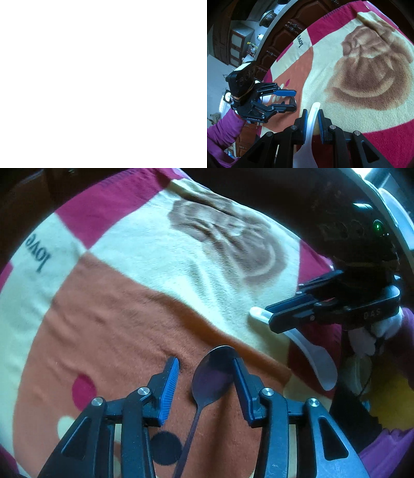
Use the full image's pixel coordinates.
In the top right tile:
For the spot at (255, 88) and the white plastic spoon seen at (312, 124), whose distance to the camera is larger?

the spot at (255, 88)

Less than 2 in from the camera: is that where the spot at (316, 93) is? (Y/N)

N

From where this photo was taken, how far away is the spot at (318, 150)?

96 mm

